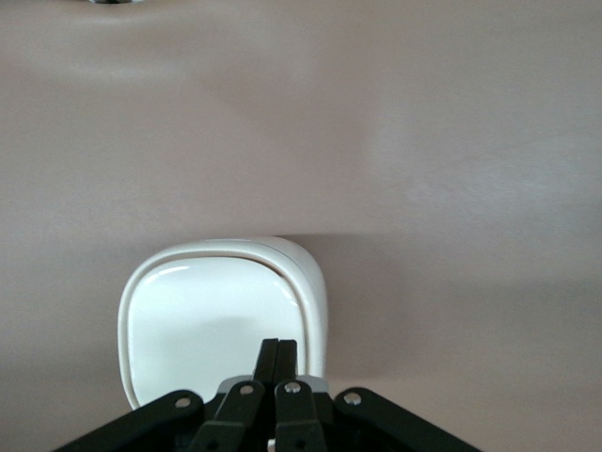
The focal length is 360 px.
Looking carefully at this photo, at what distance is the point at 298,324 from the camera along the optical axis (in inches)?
8.65

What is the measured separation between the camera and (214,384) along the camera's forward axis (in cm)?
22.8

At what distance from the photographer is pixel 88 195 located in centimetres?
38.1

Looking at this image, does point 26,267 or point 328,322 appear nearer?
point 328,322

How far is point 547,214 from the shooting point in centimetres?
32.6

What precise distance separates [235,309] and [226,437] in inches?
5.68

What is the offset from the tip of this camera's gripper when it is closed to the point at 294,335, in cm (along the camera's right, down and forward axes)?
(0.3, 1.3, 6.5)

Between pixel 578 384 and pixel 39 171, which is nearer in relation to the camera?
pixel 578 384

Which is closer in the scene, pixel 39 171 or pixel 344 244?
pixel 344 244

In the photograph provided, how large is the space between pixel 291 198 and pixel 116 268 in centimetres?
20.1

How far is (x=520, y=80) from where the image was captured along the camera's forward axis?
325mm

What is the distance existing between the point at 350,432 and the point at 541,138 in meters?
0.33

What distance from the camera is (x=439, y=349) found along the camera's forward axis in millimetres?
341

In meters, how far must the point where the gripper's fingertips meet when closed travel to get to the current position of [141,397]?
0.14

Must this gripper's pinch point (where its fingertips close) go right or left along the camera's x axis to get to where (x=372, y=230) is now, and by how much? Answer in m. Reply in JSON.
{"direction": "right", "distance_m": 0.073}

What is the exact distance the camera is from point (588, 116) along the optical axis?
319 mm

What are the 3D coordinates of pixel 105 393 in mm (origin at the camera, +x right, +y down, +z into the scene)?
(-214, 179, 386)

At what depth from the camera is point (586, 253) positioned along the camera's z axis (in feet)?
1.06

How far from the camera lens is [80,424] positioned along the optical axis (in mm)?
390

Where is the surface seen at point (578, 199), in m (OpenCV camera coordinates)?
(0.245, -0.025, 0.322)

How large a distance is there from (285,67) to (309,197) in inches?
5.06

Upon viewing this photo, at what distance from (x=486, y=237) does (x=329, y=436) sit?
0.29 m

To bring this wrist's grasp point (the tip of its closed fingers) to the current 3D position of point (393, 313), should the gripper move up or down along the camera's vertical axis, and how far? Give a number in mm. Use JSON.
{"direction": "down", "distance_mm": 29}

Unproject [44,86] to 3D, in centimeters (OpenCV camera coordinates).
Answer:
(-27.8, -15.0, 38.2)

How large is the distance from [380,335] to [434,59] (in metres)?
0.26
